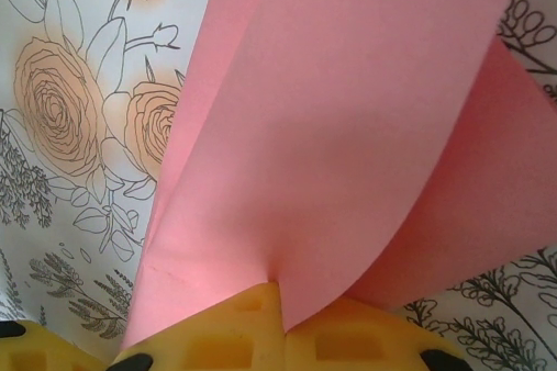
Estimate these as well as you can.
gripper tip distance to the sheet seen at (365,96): 2.1 inches
